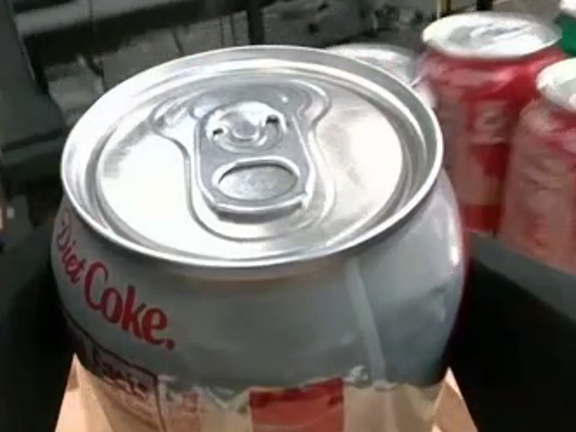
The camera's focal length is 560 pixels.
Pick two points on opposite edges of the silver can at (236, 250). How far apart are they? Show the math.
True size ≈ 5.7 cm
Endpoints: (54, 250), (460, 250)
Size in pixels = 460 - 54 = 406 px
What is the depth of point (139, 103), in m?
0.090
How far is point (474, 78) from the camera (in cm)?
23.6
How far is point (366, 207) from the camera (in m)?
0.070
